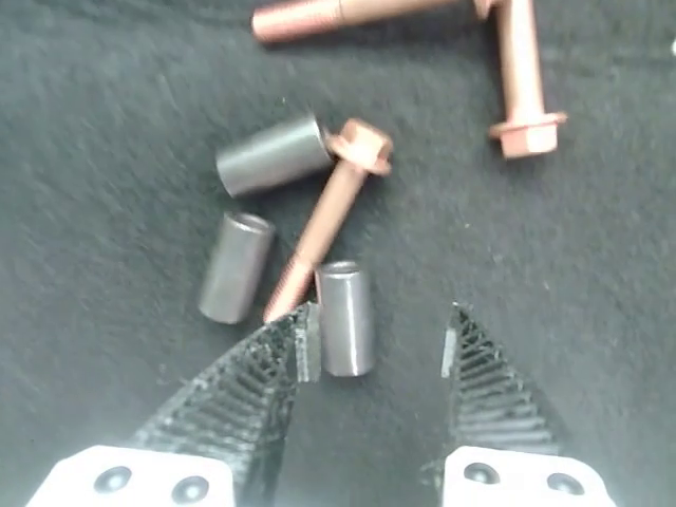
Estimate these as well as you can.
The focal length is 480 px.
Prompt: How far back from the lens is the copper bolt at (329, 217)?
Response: The copper bolt at (329, 217) appears at a camera distance of 0.163 meters.

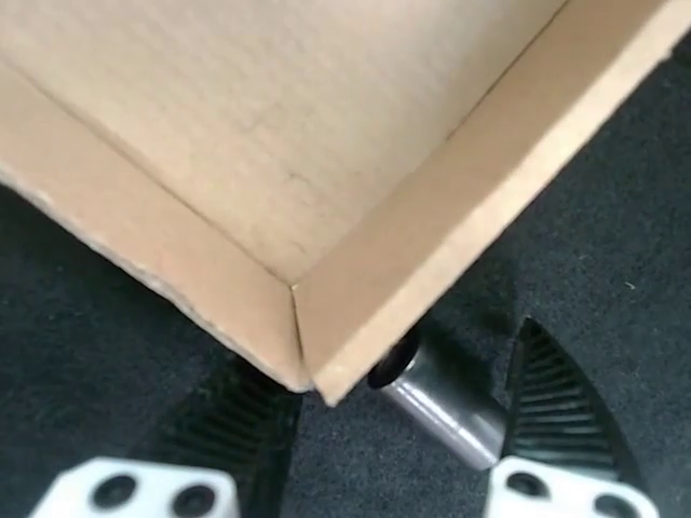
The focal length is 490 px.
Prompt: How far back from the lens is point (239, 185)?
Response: Point (239, 185) appears at a camera distance of 0.116 meters.

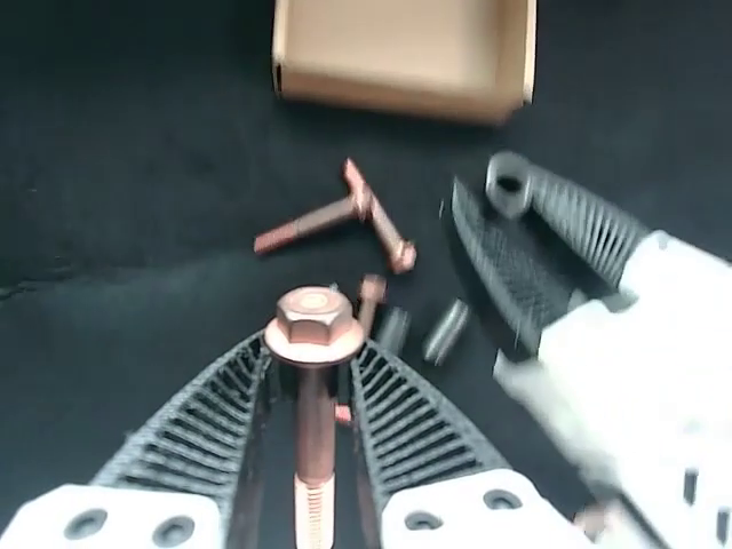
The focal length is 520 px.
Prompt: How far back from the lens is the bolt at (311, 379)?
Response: The bolt at (311, 379) appears at a camera distance of 0.117 meters.

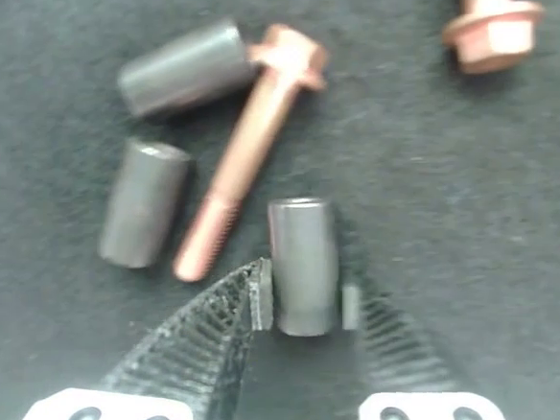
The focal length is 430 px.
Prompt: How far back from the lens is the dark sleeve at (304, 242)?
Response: The dark sleeve at (304, 242) appears at a camera distance of 0.115 meters.

